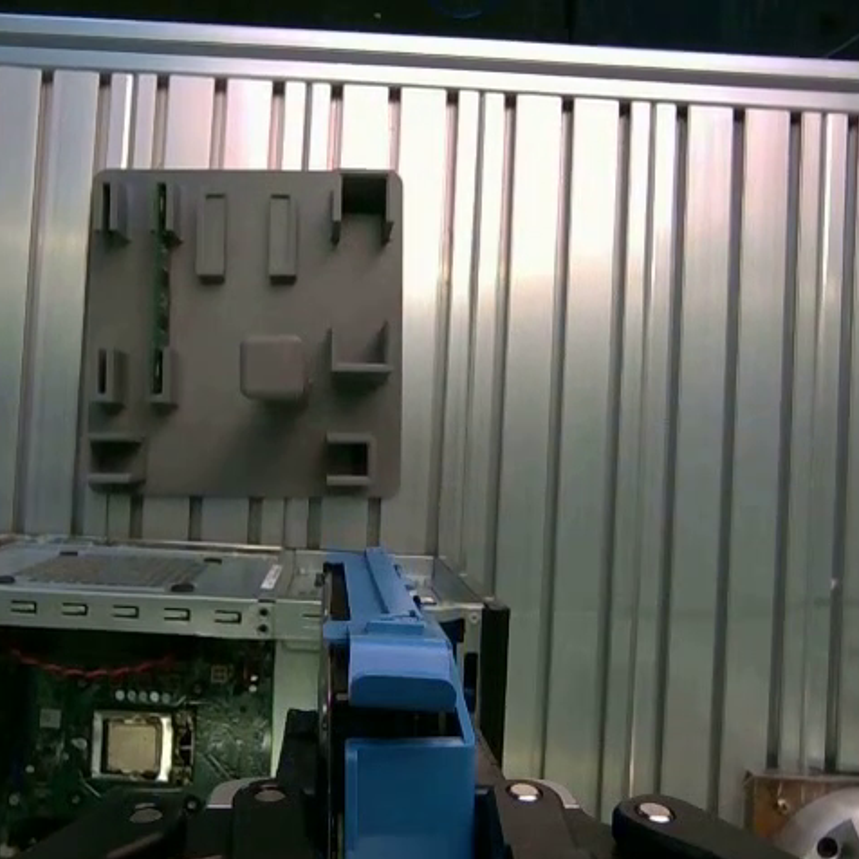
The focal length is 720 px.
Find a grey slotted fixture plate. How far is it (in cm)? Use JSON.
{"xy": [242, 296], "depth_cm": 47.1}
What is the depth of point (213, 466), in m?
0.469
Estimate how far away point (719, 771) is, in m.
0.477
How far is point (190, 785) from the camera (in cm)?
45.3
